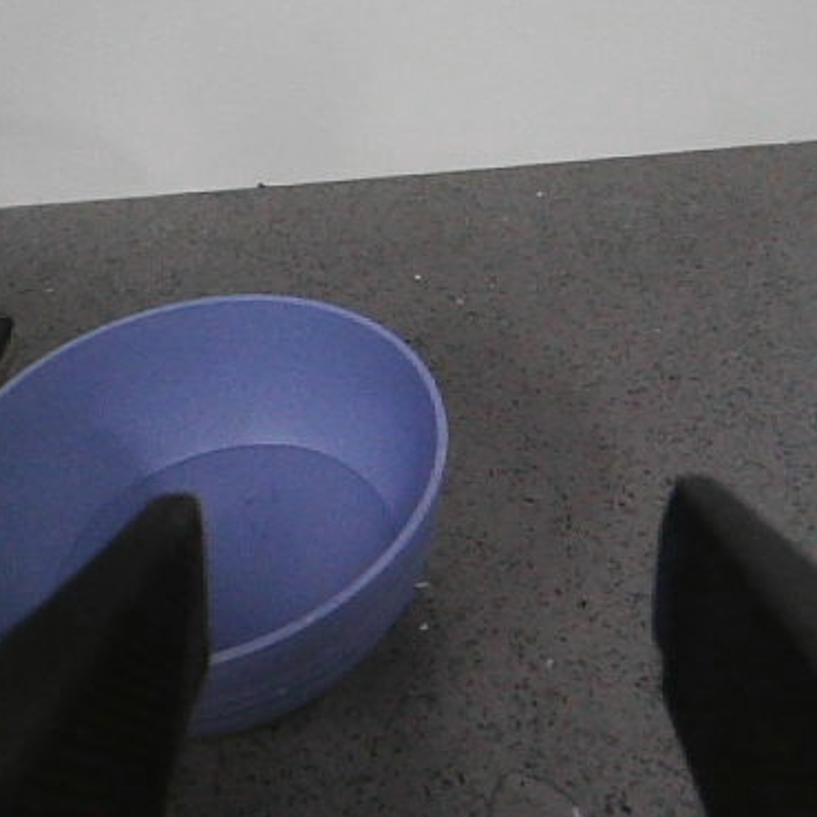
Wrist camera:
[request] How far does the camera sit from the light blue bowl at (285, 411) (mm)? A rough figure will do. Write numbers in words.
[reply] Three hundred ninety-nine millimetres
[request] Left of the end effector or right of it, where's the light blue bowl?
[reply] Left
